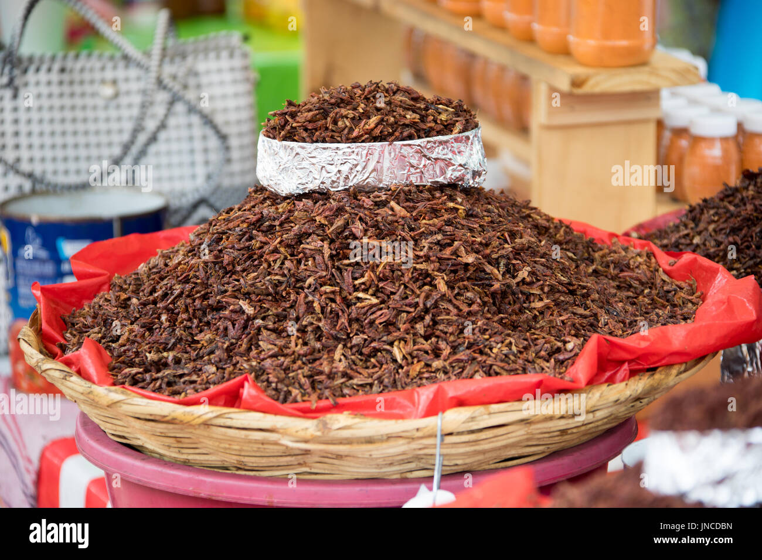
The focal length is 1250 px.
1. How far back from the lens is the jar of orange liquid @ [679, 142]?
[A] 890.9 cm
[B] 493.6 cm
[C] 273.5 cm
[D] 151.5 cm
[D]
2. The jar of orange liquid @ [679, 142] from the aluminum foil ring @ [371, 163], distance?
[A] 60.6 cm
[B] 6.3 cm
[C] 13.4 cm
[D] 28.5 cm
[A]
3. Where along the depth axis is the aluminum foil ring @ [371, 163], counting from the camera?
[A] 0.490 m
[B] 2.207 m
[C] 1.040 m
[C]
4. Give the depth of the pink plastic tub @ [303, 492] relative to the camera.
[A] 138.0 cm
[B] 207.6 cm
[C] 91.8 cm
[C]
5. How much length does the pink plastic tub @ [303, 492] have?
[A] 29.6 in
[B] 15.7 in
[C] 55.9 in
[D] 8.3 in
[B]
